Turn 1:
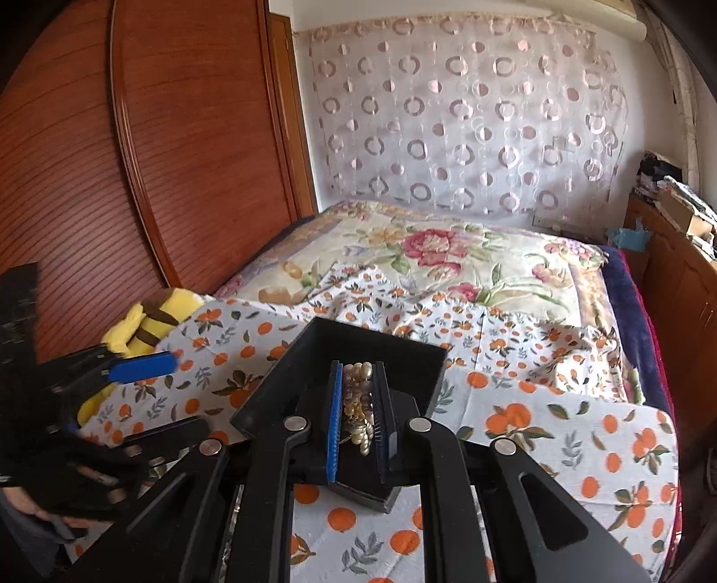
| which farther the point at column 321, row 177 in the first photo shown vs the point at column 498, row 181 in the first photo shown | point at column 321, row 177 in the first photo shown |
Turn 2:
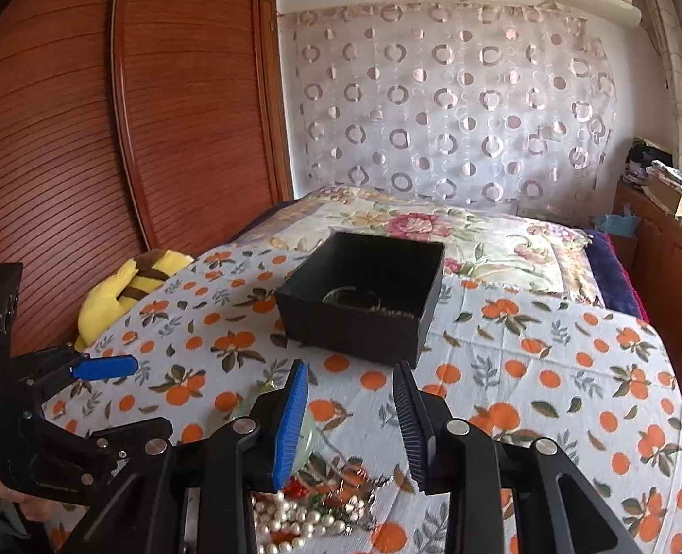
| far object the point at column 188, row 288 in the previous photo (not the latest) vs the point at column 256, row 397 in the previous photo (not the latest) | point at column 188, row 288 in the previous photo (not the latest) |
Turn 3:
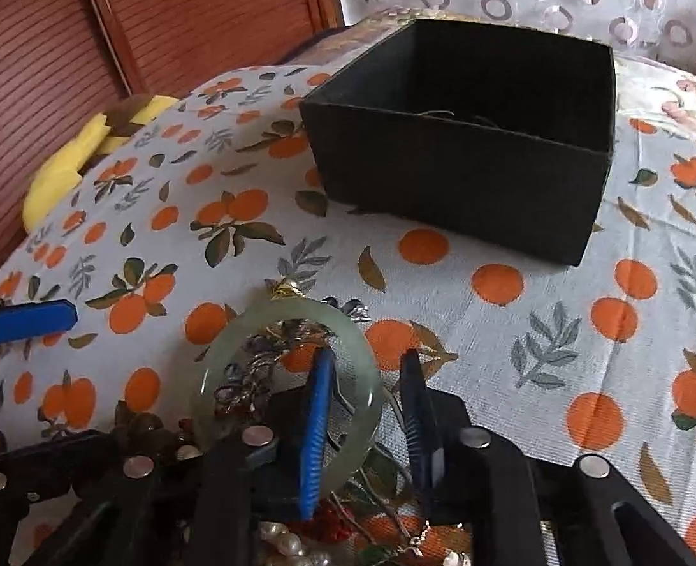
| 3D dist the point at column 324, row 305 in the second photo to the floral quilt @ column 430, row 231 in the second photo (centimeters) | 95.6 |
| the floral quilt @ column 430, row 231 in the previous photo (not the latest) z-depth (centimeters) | 109.9 |
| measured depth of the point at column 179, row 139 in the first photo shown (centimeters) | 65.3 |
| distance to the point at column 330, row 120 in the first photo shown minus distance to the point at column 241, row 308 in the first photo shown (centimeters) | 140.6 |
